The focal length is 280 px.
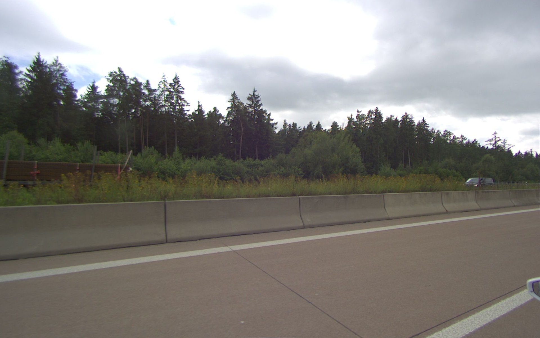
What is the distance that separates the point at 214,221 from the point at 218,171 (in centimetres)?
3919

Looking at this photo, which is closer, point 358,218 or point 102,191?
point 102,191

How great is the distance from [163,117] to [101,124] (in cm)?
1511

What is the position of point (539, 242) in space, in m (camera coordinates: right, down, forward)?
(6.00, 1.53, 6.21)

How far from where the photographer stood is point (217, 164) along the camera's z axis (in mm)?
48033

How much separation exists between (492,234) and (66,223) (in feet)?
31.3

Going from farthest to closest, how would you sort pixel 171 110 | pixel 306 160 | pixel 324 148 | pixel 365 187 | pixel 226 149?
1. pixel 226 149
2. pixel 171 110
3. pixel 306 160
4. pixel 324 148
5. pixel 365 187

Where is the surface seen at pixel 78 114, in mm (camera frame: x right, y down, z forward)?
(-43425, -12207, 62024)

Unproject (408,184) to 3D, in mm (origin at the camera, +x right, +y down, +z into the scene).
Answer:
(5077, 490, 10312)

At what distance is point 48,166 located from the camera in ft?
45.5

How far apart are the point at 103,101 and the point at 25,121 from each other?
15316 millimetres

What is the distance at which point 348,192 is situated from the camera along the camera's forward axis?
878 cm

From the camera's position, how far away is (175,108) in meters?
73.1

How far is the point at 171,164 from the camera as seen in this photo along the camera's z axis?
41366 millimetres

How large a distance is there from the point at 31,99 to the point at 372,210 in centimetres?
7418

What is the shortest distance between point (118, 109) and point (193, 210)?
68.7 m

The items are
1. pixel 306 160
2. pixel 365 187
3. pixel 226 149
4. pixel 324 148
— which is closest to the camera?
pixel 365 187

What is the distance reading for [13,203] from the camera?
4766 millimetres

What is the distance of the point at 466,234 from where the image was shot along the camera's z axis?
6.78 metres

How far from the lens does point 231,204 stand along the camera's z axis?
6646 mm

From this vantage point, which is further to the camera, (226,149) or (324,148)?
(226,149)

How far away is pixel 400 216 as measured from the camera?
9350 mm

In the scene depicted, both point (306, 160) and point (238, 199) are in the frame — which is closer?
point (238, 199)
